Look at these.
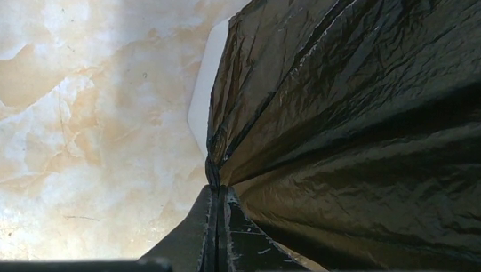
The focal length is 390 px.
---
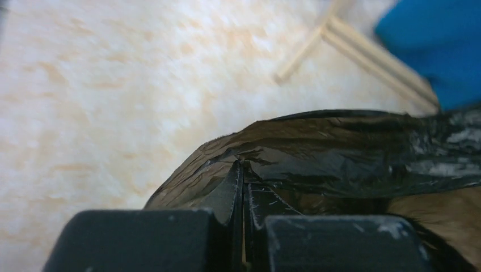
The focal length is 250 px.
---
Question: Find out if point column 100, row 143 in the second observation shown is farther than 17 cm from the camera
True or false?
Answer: true

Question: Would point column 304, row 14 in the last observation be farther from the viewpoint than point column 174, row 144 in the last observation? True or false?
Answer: true

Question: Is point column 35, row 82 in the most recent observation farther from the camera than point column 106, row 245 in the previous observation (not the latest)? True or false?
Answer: true

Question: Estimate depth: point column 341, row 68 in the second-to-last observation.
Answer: approx. 13.8 cm

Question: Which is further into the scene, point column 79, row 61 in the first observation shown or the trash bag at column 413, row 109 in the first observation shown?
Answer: point column 79, row 61 in the first observation shown

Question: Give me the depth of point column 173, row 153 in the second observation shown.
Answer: approx. 40.0 cm

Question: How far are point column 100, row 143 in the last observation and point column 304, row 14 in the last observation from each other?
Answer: approx. 44.2 cm

